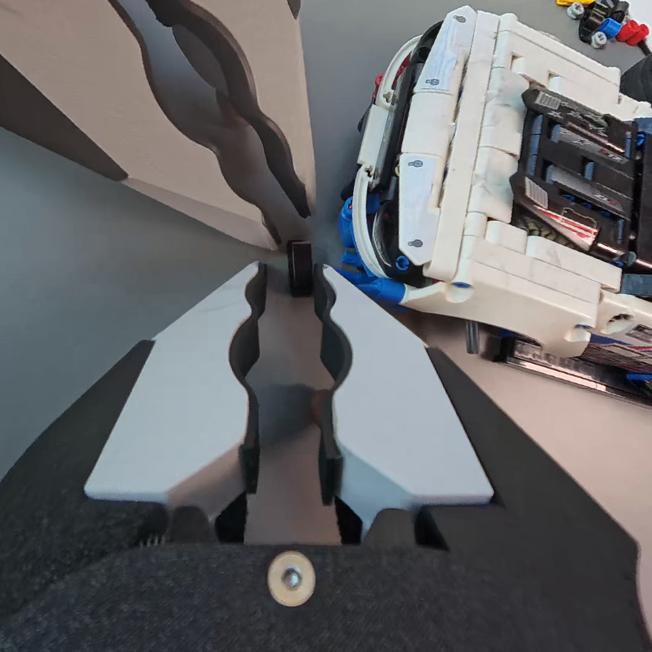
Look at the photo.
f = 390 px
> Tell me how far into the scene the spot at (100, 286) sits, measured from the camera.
134 mm
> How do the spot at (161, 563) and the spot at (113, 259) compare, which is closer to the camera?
the spot at (161, 563)
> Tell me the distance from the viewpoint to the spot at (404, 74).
141 mm
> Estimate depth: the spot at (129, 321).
136 mm
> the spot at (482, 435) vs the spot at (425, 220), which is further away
the spot at (425, 220)
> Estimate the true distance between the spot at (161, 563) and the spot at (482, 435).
57 mm
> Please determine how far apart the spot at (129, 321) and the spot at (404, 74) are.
134 mm
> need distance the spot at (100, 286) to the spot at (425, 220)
114 mm
